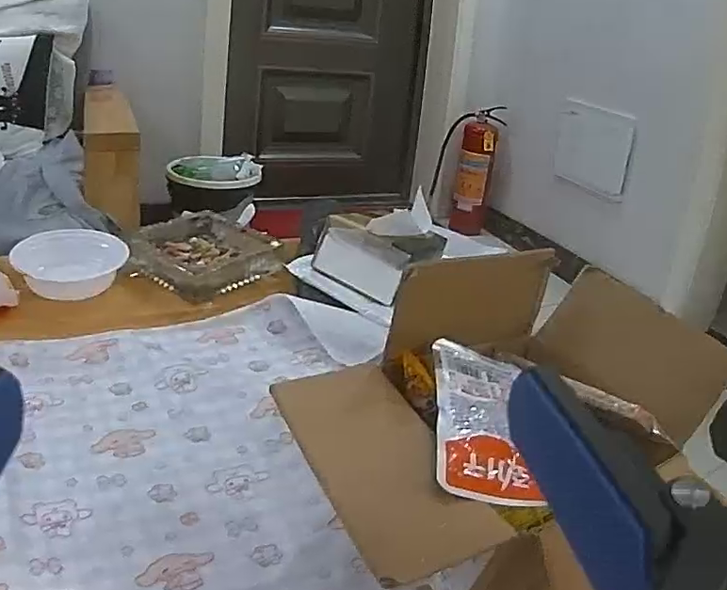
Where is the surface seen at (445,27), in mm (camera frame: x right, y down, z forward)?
(370, -1078, 2177)

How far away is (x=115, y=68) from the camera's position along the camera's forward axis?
5.273ft

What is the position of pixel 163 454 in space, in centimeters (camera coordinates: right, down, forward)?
(-14.9, 12.9, 41.7)

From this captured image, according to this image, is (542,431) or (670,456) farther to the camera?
(670,456)

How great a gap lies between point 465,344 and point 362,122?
2.119 m

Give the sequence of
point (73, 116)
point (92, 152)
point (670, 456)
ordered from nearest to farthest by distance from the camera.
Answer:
1. point (670, 456)
2. point (92, 152)
3. point (73, 116)

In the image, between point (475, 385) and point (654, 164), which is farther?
point (654, 164)

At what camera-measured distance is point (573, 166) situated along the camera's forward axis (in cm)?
192.7

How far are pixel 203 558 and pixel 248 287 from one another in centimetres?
38.6

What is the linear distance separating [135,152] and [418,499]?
3.362 ft

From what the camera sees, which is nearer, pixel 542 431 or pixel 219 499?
pixel 542 431

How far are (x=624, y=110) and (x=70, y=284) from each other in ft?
5.620

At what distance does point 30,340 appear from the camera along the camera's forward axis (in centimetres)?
50.4

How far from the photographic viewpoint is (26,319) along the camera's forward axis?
1.742 feet

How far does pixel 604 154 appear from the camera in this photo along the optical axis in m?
1.786

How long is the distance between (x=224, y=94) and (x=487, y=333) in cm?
169.2

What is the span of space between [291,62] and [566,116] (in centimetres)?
107.5

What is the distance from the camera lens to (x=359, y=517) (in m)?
0.259

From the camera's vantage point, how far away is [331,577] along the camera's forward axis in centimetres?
34.6

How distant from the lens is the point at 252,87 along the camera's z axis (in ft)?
6.811

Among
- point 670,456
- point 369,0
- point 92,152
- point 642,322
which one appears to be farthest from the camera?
point 369,0

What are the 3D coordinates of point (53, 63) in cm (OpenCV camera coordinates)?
(-87.9, -64.8, 137.2)

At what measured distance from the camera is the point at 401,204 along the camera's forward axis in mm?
2567
